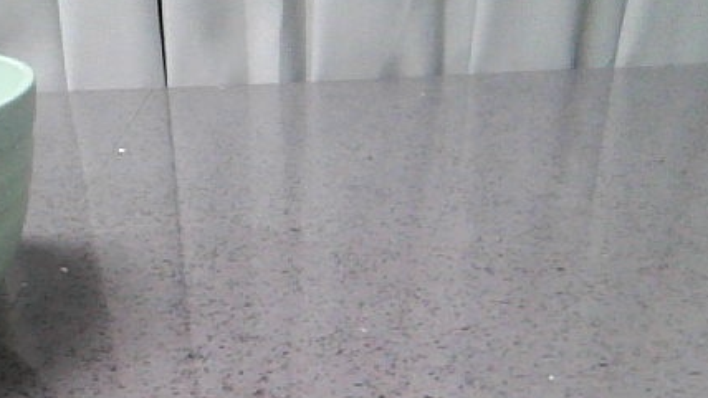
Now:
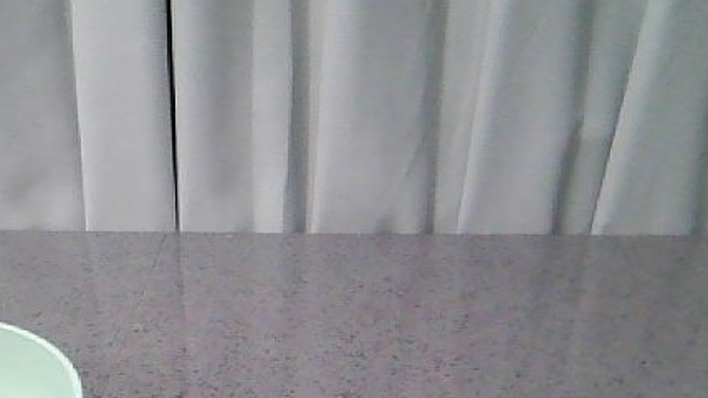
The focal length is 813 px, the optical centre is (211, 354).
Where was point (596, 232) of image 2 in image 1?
[620, 64]
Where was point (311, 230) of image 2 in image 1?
[311, 78]
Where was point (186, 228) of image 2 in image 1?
[174, 83]
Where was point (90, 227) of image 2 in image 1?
[71, 84]
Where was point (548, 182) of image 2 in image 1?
[567, 9]
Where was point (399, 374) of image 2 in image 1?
[411, 170]
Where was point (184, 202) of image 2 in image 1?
[172, 51]
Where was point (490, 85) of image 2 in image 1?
out of view
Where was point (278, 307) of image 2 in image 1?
[276, 132]
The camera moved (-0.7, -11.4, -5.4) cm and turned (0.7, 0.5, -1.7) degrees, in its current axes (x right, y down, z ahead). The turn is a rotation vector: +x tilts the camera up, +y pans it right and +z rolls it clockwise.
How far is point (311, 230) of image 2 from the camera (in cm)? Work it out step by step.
In image 1: (311, 78)
Lens distortion: small
With the camera's turn undone = (311, 78) rotated by (-0.7, -0.5, 1.7) degrees = (311, 92)
Disparity in y = 92 - 230 = -138 px
Pixels from centre = 92 - 354 = -262 px
Depth = (focal length * move down - pixels from centre * move ahead) / disparity = (813 * (-11.4) - (-262) * (-5.4)) / (-138) = (-9268.2 - 1414.8) / (-138) = -10683 / (-138) = 77.4 cm
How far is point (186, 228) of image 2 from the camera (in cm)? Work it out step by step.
In image 1: (174, 83)
Lens distortion: small
With the camera's turn undone = (174, 83) rotated by (-0.7, -0.5, 1.7) degrees = (175, 93)
Disparity in y = 93 - 228 = -135 px
Pixels from centre = 93 - 354 = -261 px
Depth = (focal length * move down - pixels from centre * move ahead) / disparity = (813 * (-11.4) - (-261) * (-5.4)) / (-135) = (-9268.2 - 1409.4) / (-135) = -10677.6 / (-135) = 79.1 cm
